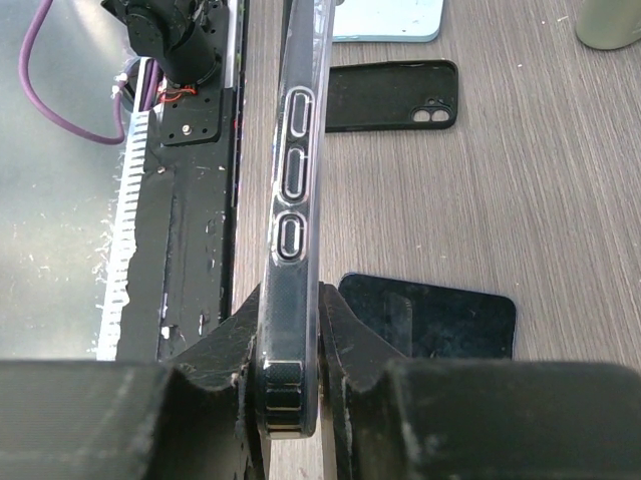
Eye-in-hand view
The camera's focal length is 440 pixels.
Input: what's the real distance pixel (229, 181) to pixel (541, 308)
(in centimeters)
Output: 31.4 cm.
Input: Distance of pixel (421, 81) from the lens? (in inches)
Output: 17.4 in.
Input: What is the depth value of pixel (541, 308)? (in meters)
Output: 0.352 m.
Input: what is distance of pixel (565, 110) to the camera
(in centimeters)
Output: 40.3 cm.
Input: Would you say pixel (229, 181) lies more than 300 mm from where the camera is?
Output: Yep.
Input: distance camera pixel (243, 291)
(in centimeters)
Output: 41.0 cm.
